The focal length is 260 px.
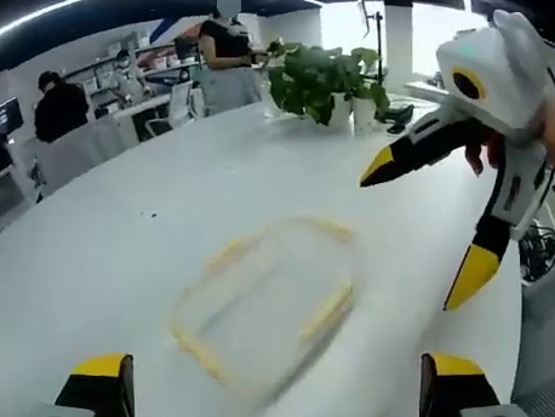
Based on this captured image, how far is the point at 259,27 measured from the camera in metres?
5.38

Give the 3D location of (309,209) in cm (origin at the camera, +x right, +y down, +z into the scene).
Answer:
(5.1, 0.1, 40.9)

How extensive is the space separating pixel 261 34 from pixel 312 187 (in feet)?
22.16

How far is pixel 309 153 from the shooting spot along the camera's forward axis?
612mm

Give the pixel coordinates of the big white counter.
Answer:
[91,273]

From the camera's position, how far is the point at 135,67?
375.3cm

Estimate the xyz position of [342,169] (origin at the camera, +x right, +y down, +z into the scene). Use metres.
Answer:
(0.135, -0.085, 0.528)

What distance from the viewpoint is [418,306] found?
0.777ft

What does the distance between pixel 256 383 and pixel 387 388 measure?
0.12 m

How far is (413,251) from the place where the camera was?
0.31 m

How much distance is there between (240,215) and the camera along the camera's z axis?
1.343ft

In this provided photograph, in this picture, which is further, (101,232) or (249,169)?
(249,169)

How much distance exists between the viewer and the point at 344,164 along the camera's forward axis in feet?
1.80

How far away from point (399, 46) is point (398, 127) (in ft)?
16.33

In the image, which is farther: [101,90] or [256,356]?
[101,90]

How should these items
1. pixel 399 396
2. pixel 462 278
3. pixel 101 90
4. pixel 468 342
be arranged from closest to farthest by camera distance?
pixel 462 278 → pixel 399 396 → pixel 468 342 → pixel 101 90

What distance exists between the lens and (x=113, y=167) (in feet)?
2.37

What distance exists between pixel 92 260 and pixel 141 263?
0.378 ft
